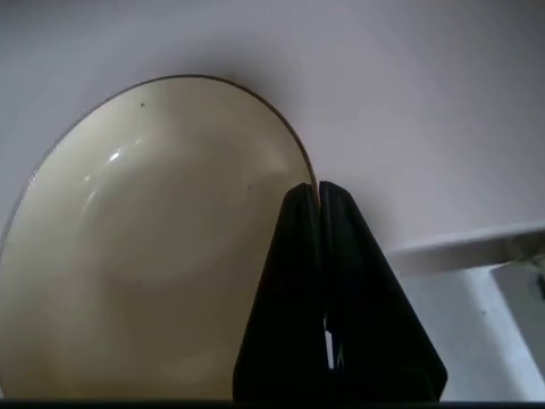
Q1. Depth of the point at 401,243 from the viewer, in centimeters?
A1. 17.0 centimeters

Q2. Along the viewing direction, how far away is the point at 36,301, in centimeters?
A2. 18.3 centimeters

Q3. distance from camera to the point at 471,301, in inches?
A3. 21.0 inches

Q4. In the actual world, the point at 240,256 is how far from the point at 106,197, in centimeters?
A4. 8.2 centimeters

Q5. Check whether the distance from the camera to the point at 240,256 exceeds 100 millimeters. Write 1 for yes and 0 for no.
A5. 1

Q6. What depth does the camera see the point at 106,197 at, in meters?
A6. 0.203 meters

